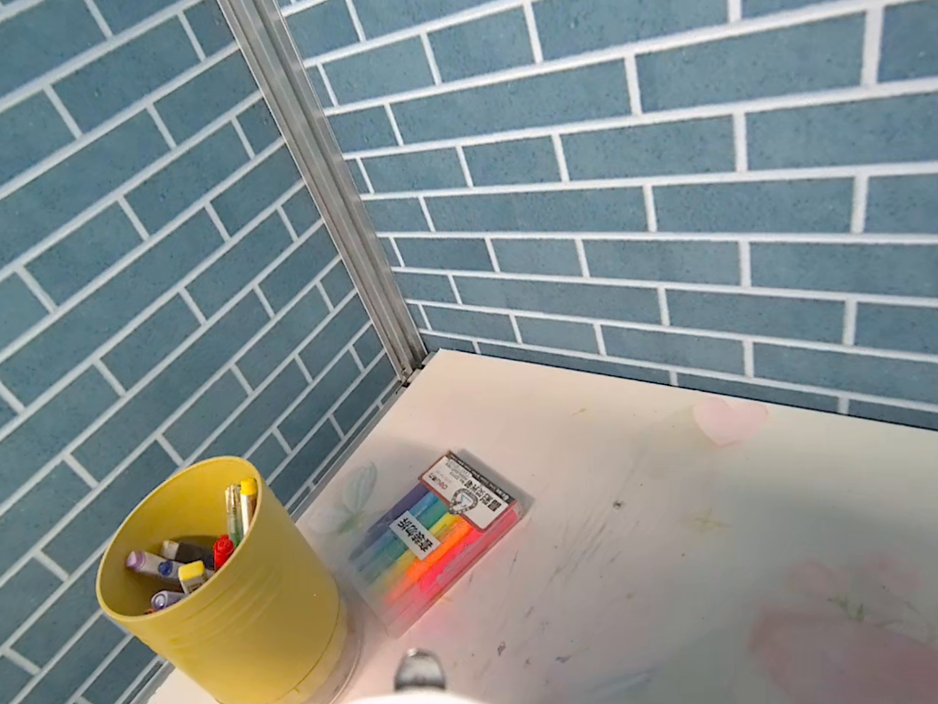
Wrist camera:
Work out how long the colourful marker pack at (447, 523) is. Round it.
14cm
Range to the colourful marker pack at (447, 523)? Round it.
51cm
